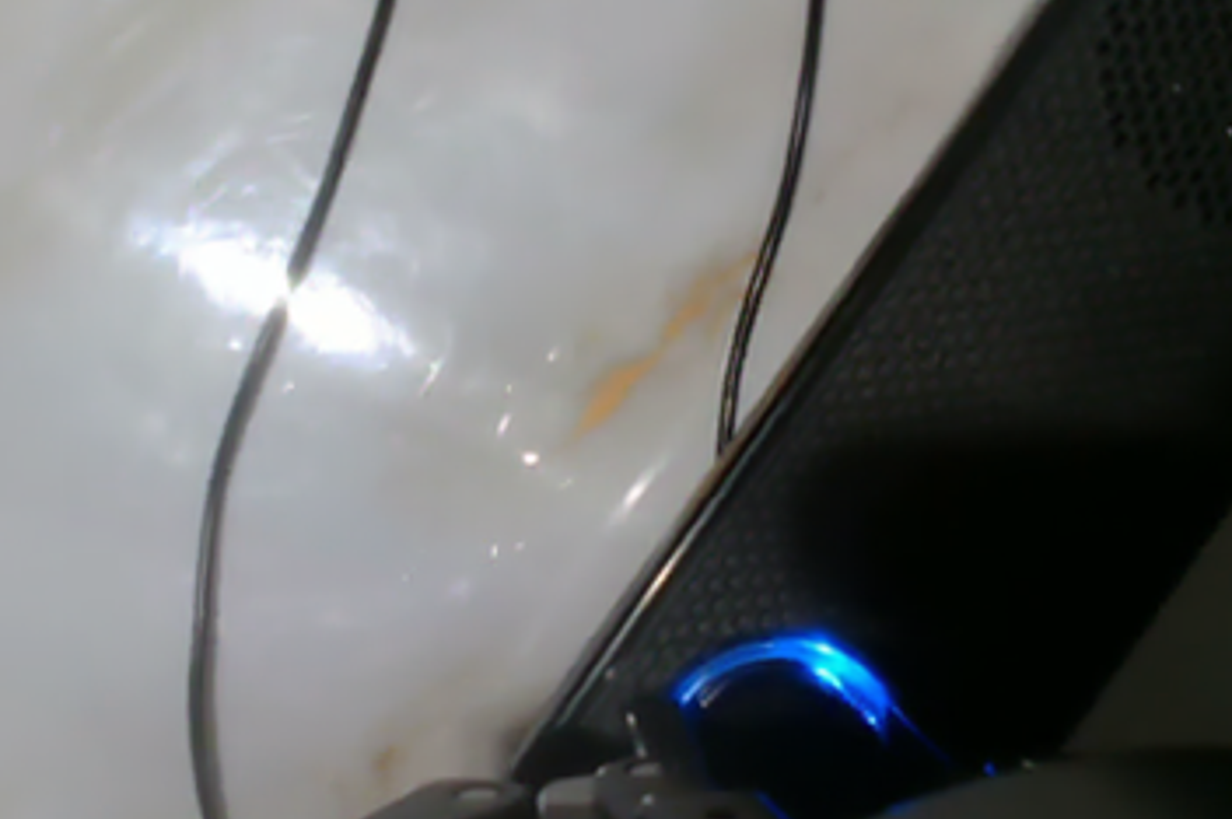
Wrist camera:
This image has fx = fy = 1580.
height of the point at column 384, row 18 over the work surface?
roughly 0 mm

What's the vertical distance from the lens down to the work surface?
roughly 271 mm

